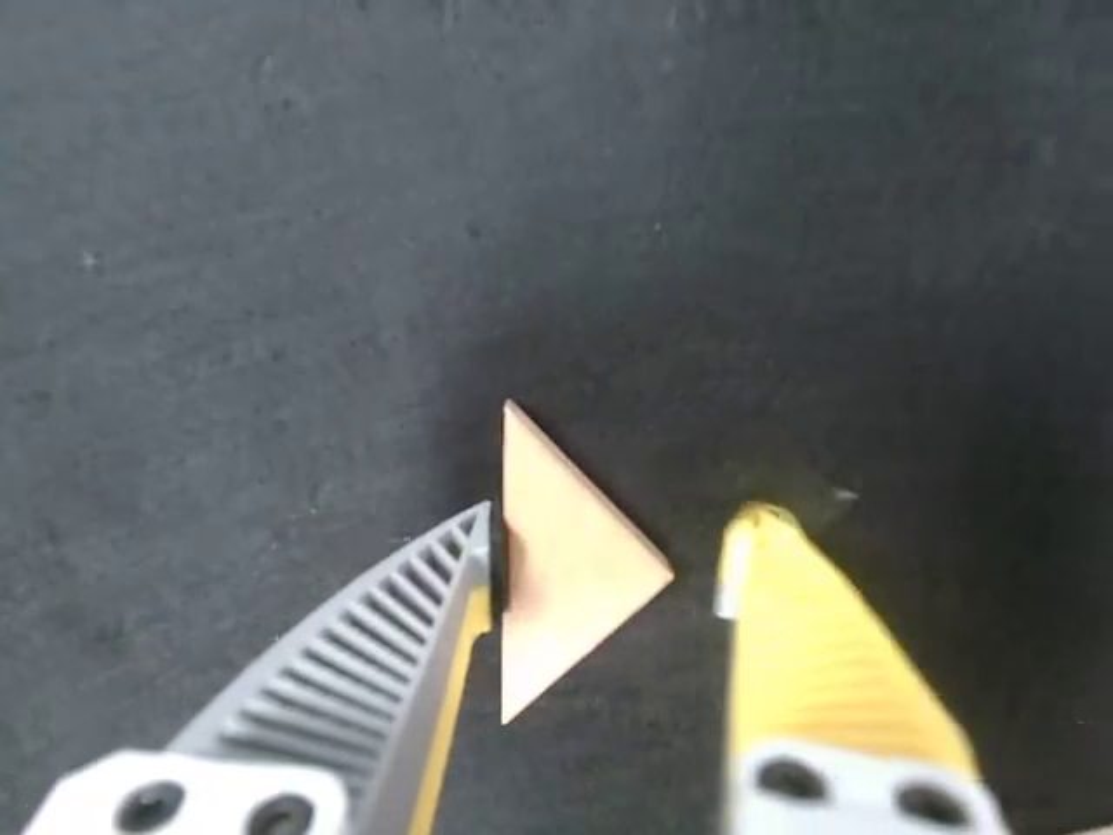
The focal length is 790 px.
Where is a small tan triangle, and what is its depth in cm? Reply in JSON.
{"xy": [560, 567], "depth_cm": 11.4}
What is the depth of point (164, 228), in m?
0.102
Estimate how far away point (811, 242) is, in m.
0.099
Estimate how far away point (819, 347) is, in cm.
10.3
